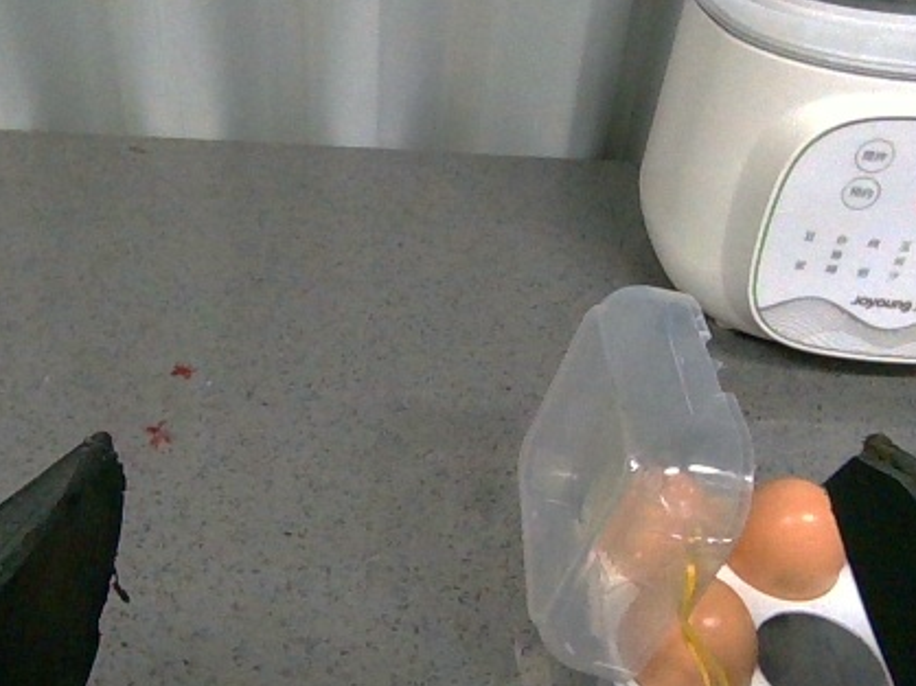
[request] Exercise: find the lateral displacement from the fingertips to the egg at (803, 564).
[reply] 5.0 in right, approximately.
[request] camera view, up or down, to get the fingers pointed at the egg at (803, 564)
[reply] The answer is down.
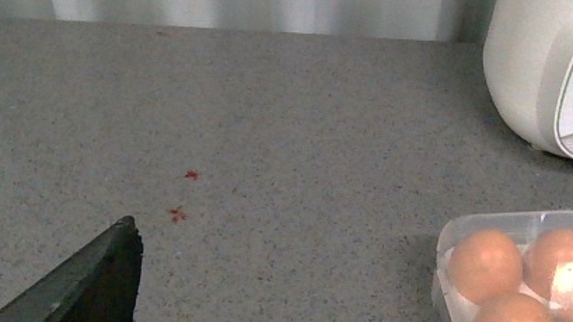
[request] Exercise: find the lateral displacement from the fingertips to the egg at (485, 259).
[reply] 3.4 in right, approximately.
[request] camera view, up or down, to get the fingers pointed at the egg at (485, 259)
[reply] The answer is down.
